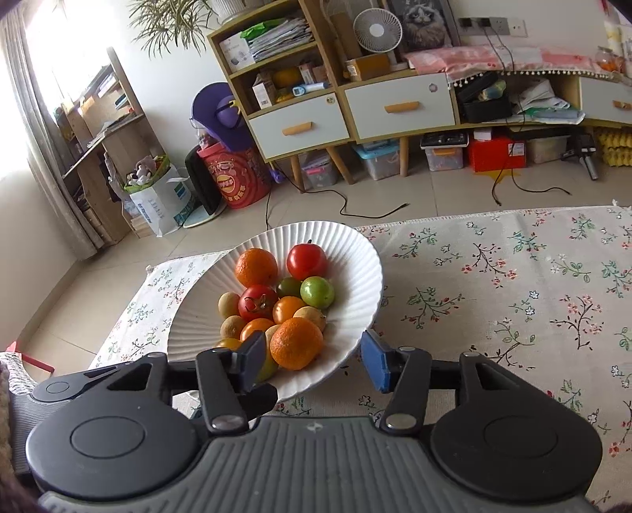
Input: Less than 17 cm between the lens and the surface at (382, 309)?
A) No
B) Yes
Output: A
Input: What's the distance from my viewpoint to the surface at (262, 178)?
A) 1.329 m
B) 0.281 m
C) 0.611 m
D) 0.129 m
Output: A
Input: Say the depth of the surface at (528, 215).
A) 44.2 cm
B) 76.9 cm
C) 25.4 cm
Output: C
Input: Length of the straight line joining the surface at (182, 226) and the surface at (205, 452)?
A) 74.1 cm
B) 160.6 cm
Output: B
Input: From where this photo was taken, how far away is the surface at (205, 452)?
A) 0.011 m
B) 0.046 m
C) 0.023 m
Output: B
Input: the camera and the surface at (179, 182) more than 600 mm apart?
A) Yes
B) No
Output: A
